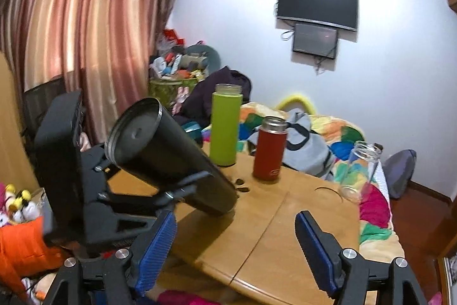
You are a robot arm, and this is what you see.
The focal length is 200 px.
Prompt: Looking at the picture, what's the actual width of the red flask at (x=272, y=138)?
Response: approximately 5.6 cm

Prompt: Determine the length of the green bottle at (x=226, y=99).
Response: approximately 18.1 cm

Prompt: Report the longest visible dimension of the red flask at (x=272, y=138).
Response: approximately 13.1 cm

